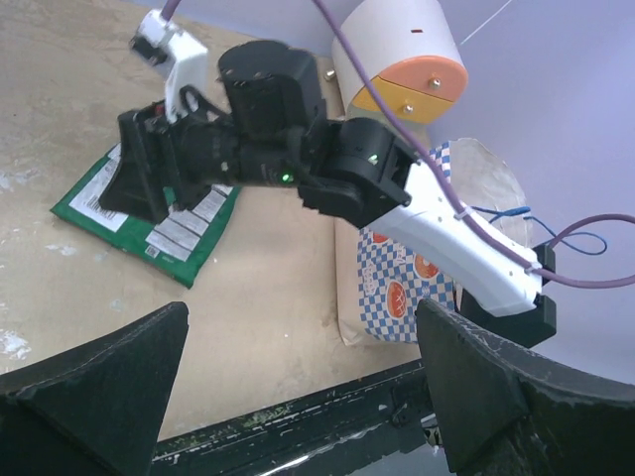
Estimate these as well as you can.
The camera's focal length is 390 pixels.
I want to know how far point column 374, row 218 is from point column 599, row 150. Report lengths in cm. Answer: 67.9
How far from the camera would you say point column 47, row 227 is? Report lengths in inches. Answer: 19.3
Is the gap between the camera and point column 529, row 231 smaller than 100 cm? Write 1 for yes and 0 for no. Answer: 1
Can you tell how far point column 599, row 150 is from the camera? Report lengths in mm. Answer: 749
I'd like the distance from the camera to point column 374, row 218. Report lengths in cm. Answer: 32.1
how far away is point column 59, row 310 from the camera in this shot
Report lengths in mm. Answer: 469
